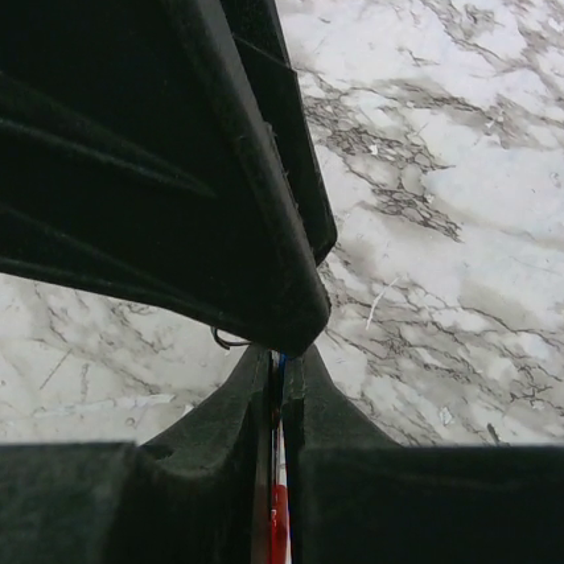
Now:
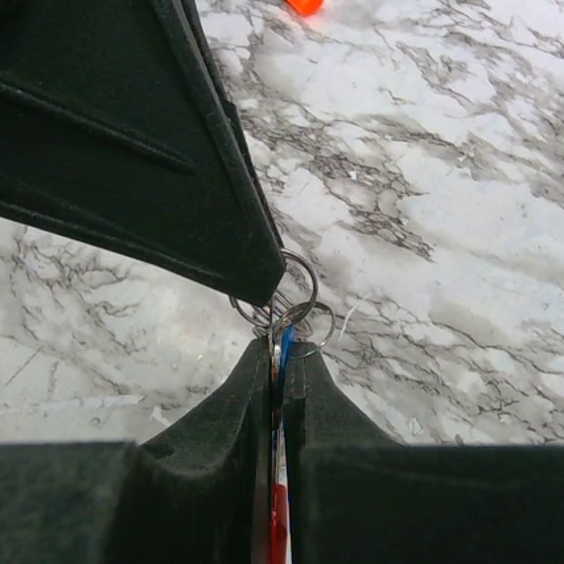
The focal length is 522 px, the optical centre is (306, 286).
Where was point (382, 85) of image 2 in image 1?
[401, 44]
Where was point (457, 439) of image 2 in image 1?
[489, 428]
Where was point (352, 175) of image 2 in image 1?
[372, 149]
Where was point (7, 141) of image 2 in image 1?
moved
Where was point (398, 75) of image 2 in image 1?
[418, 32]
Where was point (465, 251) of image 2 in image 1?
[495, 229]
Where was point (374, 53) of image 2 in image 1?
[391, 6]
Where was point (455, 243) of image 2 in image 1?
[483, 220]
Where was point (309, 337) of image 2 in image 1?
[335, 328]
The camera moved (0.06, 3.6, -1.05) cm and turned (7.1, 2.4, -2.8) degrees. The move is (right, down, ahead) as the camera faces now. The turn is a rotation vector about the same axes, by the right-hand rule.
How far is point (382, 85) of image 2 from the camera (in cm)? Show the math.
Match in image 1: (401, 44)
Lens distortion: small
Without the rotation = (401, 44) rotated by (-7.1, -2.4, 2.8) degrees = (384, 124)
Disparity in y = 124 − 85 = 39 px
Pixels from centre = 124 − 286 = -162 px
Depth = (focal length × move down − pixels from centre × move ahead) / disparity = (522 × 3.6 − (-162) × (-1.05)) / 39 = (1879.2 − 170.1) / 39 = 1709.1 / 39 = 43.8 cm
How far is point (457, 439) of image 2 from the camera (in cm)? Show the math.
Match in image 1: (489, 428)
Lens distortion: small
Without the rotation = (489, 428) rotated by (-7.1, -2.4, 2.8) degrees = (463, 506)
Disparity in y = 506 − 439 = 67 px
Pixels from centre = 506 − 286 = 220 px
Depth = (focal length × move down − pixels from centre × move ahead) / disparity = (522 × 3.6 − 220 × (-1.05)) / 67 = (1879.2 − (-231)) / 67 = 2110.2 / 67 = 31.5 cm
